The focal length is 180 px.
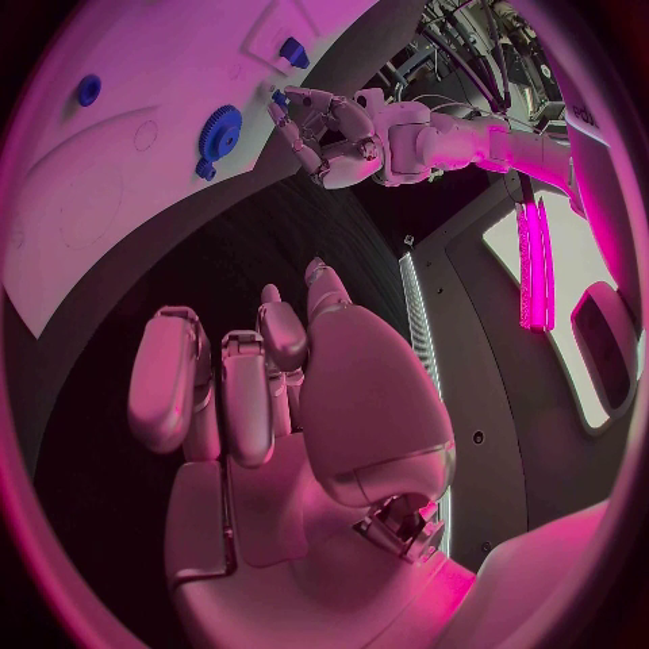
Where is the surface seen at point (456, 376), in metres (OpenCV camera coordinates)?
(1.413, 0.442, 1.530)

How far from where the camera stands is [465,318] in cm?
169.4

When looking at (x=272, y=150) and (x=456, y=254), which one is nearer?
(x=272, y=150)

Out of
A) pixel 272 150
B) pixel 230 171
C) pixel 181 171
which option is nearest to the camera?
pixel 181 171

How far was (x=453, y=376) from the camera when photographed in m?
1.55

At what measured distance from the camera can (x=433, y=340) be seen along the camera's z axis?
195.4 centimetres

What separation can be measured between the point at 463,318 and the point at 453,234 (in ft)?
4.53

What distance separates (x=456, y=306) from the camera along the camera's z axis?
6.127 feet

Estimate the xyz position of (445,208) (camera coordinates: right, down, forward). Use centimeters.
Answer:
(220.6, -160.7, 248.5)

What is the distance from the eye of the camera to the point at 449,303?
6.449 feet

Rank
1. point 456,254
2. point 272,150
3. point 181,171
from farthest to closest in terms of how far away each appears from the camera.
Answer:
point 456,254 → point 272,150 → point 181,171

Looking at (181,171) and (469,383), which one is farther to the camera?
(469,383)

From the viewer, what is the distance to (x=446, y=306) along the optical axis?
198.4cm

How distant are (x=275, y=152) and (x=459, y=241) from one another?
3014 mm

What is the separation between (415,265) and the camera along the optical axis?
279.4 cm

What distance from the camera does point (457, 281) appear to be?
1977 millimetres

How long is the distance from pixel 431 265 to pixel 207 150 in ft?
10.06

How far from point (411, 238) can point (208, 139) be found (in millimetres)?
3500

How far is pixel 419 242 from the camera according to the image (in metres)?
2.96

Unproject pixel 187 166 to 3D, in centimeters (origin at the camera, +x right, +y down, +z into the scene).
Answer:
(-15.2, -14.4, 14.5)

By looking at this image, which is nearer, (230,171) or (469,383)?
(230,171)

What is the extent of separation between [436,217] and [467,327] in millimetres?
1872

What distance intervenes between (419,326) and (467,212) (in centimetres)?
192.8
